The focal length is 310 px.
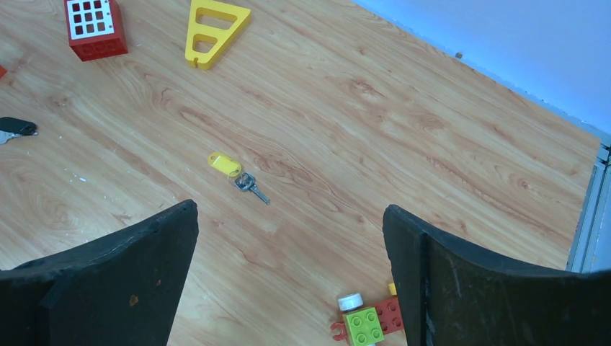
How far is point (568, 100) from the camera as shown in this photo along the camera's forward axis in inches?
19.77

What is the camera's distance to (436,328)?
0.089 meters

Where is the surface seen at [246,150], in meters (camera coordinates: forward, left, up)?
(0.421, 0.076, 0.028)

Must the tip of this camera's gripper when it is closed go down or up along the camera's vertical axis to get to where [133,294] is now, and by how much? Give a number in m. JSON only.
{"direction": "down", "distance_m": 0.020}

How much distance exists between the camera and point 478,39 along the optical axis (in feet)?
1.658

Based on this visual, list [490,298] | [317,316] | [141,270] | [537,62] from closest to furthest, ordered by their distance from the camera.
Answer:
[490,298]
[141,270]
[317,316]
[537,62]

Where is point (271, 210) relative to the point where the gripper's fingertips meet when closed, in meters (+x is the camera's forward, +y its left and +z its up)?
(0.245, 0.033, -0.031)

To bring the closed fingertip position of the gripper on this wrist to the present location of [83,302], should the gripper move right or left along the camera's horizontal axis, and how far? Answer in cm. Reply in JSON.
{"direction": "left", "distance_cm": 4.6}

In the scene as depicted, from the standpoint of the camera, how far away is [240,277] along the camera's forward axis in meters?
0.361

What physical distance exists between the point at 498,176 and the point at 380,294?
0.813 ft

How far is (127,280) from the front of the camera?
90 mm

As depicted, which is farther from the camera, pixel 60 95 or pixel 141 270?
pixel 60 95

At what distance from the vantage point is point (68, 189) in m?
0.377

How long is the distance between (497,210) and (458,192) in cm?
5.8

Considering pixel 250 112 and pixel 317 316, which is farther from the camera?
pixel 250 112

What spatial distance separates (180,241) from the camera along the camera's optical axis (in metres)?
0.127

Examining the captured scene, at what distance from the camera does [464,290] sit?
0.241 feet

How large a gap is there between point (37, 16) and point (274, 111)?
1.289ft

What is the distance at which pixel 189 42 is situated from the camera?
1.504ft

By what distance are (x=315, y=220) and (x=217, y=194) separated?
0.129 meters

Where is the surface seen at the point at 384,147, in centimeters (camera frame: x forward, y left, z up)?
(44.4, -11.8, 3.4)

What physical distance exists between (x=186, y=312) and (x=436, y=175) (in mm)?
365

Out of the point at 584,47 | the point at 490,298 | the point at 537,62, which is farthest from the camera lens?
the point at 537,62

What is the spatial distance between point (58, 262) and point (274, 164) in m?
0.341

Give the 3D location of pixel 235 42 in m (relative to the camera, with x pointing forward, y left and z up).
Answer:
(0.486, 0.105, 0.202)

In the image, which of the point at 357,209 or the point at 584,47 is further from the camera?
the point at 584,47

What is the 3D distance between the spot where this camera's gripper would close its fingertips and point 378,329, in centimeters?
23.4
